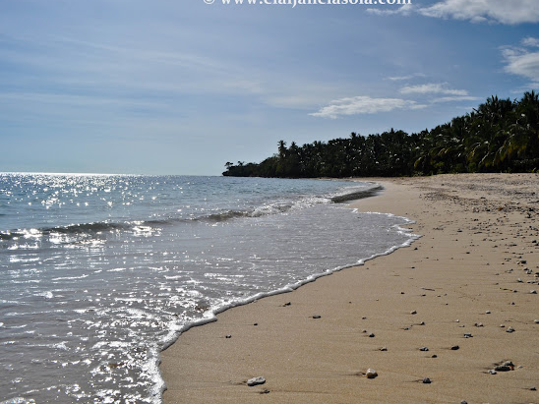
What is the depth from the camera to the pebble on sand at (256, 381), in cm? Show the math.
Edges: (246, 383), (265, 379)
Physical span across the line of sight ≈ 15.3 cm
Apparent span = √((265 - 246)² + (383 - 379)²) = 19 px
Focal length ≈ 410 px
Depth = focal length × physical span / apparent span = 410 × 15.3 / 19 = 330.2 cm
